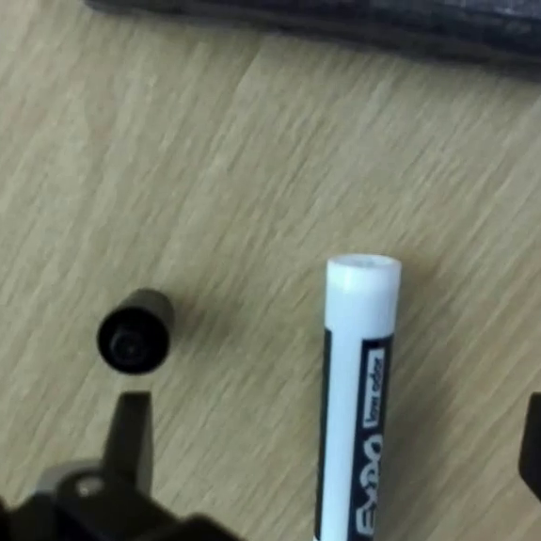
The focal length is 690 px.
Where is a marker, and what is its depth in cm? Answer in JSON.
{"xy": [357, 405], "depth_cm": 18.6}
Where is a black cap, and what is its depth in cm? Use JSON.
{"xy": [136, 330], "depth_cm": 17.6}
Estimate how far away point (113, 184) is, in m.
0.195
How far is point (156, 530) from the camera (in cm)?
9.8
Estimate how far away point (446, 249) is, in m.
0.191
